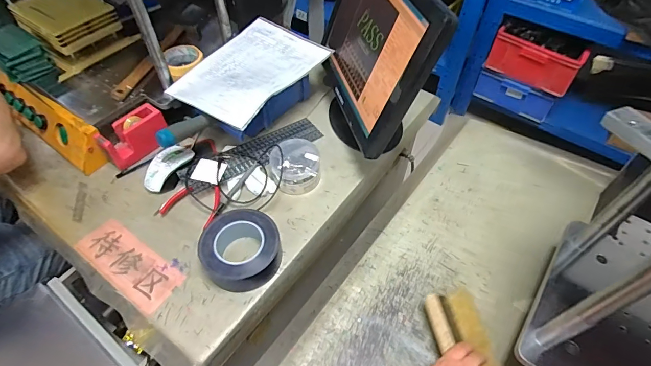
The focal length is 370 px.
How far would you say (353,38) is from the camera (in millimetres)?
756

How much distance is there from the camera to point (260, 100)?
27.74 inches

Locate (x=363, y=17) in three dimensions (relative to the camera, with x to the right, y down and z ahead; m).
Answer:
(0.073, -0.318, 0.715)

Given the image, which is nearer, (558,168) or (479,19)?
(558,168)

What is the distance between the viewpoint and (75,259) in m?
0.66

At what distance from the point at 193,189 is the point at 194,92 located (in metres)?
0.19

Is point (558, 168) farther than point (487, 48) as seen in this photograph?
No

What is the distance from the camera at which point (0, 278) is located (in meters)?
0.89

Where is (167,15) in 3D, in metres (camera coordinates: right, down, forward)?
(-0.433, -0.461, 1.023)

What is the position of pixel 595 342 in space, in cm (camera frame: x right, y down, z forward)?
(35.9, 21.2, 49.5)

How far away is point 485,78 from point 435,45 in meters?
1.36

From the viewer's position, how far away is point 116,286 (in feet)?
2.04

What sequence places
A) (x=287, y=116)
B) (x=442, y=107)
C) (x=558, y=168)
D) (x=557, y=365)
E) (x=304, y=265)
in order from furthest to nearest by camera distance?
1. (x=442, y=107)
2. (x=287, y=116)
3. (x=558, y=168)
4. (x=304, y=265)
5. (x=557, y=365)

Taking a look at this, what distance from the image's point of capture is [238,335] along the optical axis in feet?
1.94

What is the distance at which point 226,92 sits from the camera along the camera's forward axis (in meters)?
0.72

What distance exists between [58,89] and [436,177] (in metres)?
0.87

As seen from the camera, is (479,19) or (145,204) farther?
(479,19)

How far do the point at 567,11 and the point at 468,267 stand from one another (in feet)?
4.08

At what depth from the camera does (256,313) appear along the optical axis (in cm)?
60.8

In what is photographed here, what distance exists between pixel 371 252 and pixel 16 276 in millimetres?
881

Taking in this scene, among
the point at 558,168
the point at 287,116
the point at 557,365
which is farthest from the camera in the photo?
the point at 287,116

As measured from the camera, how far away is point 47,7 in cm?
85.0

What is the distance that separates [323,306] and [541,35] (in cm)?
145.6
